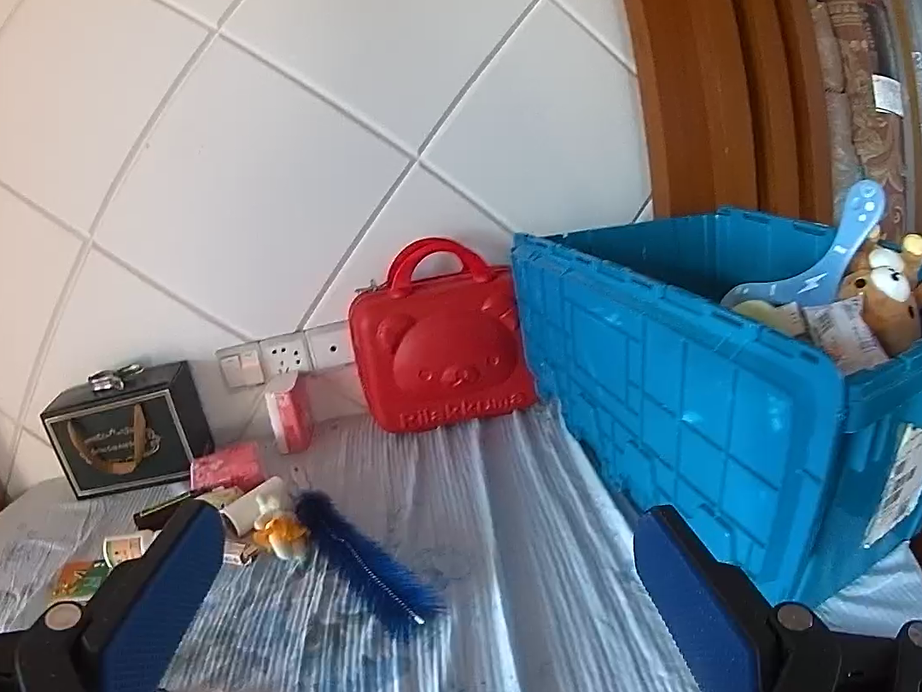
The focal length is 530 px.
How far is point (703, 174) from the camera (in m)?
0.84
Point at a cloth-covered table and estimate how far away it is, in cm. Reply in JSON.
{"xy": [512, 678], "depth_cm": 40.1}
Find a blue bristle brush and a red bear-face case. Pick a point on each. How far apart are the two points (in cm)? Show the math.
Blue bristle brush: pixel (367, 559), depth ≈ 55.4 cm
Red bear-face case: pixel (444, 354), depth ≈ 78.3 cm
Difference in the image plane ≈ 24.8 cm
Depth difference = 78.3 - 55.4 = 22.9 cm
Total distance = sqrt(difference in the image plane^2 + depth difference^2) = sqrt(24.8^2 + 22.9^2) = 33.8 cm
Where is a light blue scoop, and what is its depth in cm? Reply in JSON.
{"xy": [828, 268], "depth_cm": 42.1}
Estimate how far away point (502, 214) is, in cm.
90.4
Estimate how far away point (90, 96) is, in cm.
68.0
